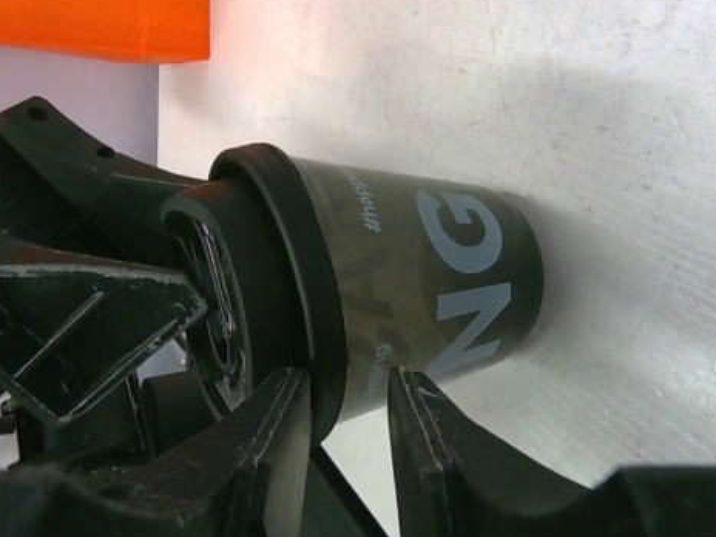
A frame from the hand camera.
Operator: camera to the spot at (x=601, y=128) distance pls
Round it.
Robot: 18 centimetres
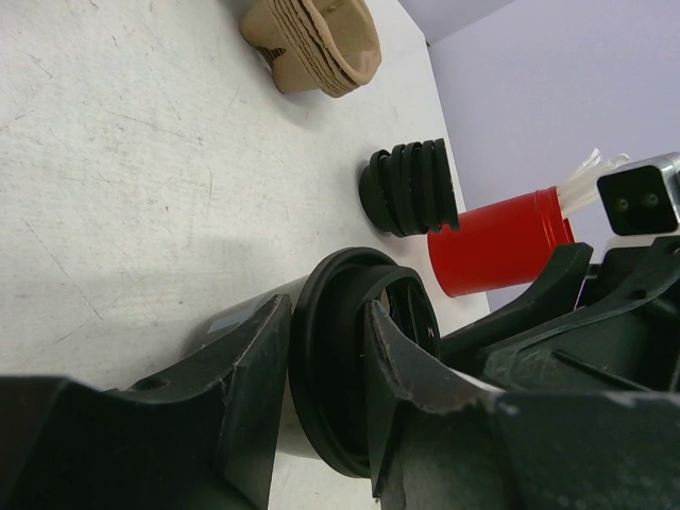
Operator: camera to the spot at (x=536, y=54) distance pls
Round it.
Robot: 74 centimetres
